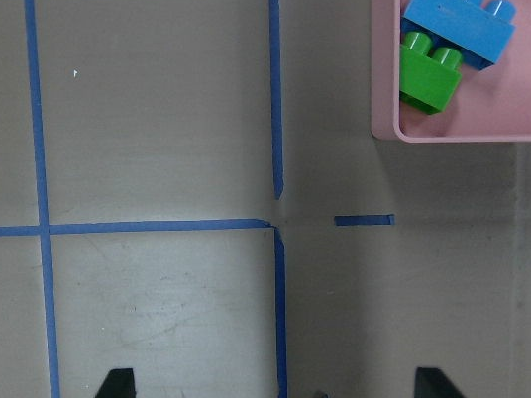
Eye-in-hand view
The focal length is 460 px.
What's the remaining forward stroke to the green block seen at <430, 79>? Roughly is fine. 277 mm
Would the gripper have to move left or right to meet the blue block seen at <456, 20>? right
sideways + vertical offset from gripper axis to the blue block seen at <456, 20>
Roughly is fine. right by 178 mm and up by 199 mm
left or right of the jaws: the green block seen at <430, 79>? right
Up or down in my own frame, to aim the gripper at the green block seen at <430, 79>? up
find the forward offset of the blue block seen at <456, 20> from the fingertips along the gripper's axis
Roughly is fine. 277 mm
